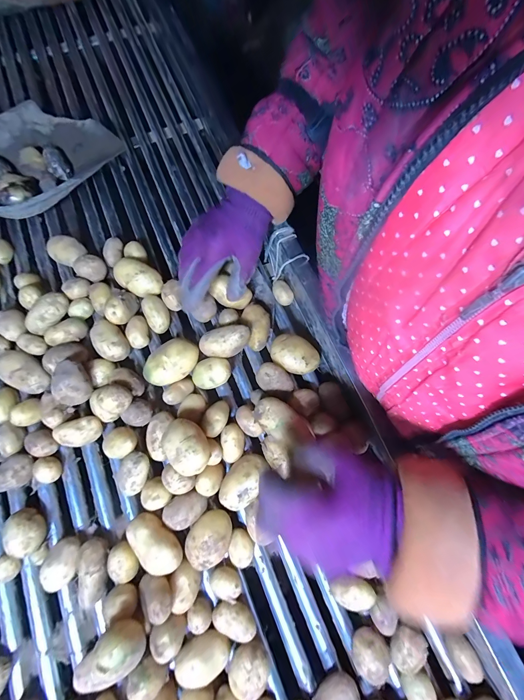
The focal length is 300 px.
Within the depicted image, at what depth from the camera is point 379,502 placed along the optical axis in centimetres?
21.5

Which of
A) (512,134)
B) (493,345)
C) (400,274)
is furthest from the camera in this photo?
(400,274)

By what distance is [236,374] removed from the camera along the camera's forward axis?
1.381 ft

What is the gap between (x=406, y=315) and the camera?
209mm

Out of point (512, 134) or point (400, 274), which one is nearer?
point (512, 134)

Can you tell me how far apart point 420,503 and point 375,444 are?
0.17 m

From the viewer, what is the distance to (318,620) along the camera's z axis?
13.51 inches

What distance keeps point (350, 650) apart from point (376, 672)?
28 millimetres

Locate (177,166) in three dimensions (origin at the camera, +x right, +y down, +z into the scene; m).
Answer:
(-0.149, -0.323, 0.527)

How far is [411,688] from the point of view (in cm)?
31.5

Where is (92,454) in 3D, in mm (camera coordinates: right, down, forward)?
(-218, 133, 384)

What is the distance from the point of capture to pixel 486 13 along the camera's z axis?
11.3 centimetres

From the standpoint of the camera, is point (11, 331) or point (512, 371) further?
point (11, 331)

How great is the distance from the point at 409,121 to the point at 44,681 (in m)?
0.57

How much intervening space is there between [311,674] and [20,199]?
0.70 m

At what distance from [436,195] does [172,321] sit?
0.36m

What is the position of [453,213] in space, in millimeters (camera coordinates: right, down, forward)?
(105, -75, 164)

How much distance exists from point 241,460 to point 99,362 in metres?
0.23

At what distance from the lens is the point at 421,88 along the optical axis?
0.13 m

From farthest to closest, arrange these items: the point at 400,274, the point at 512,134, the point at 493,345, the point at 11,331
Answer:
1. the point at 11,331
2. the point at 400,274
3. the point at 493,345
4. the point at 512,134

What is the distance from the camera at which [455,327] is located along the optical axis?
0.18 meters

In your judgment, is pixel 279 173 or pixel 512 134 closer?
pixel 512 134

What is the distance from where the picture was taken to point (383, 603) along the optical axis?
0.33 meters
